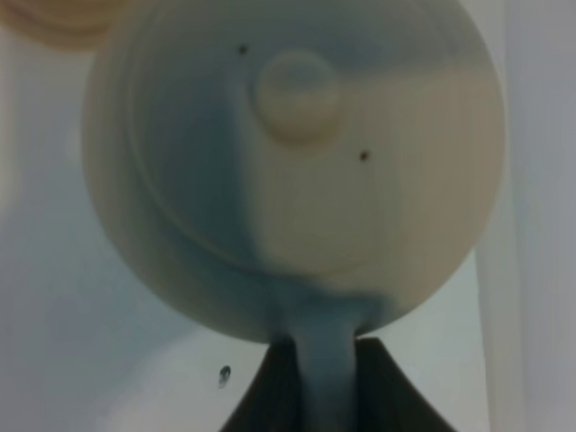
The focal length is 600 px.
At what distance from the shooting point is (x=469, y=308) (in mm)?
384

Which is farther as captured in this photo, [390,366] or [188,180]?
[188,180]

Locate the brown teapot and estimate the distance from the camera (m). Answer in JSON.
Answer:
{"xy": [297, 156], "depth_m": 0.162}

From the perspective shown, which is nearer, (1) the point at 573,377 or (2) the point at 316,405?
(2) the point at 316,405

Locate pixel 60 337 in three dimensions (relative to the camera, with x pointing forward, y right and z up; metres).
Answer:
(0.197, -0.074, -0.039)

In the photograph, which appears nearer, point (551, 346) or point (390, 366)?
point (390, 366)

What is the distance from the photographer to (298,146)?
16.3 centimetres

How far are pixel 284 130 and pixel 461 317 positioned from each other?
10.19 inches

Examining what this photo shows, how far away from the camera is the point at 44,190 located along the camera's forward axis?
18.7 centimetres

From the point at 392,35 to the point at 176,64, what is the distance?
5.9cm

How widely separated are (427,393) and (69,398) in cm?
23.1

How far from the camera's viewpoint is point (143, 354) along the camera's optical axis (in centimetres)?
22.0

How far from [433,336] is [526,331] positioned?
0.108 metres

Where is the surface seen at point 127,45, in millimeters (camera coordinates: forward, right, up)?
(164, -43, 46)

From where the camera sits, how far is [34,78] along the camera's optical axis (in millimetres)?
180

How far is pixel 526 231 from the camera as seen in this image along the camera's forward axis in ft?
1.321

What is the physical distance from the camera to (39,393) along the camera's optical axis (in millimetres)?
195

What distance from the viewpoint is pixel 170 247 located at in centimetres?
16.2
